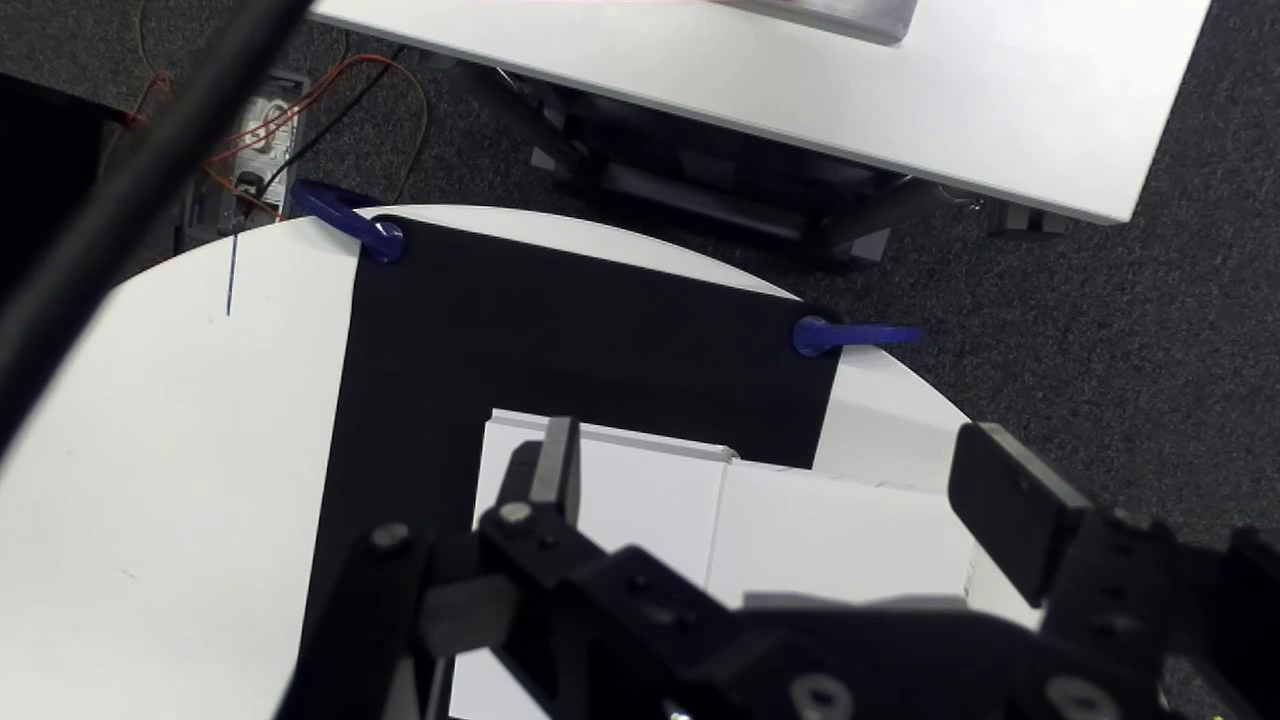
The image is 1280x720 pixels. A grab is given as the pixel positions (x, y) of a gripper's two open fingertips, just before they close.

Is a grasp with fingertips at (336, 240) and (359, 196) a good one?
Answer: Yes

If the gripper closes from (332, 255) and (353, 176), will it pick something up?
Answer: Yes

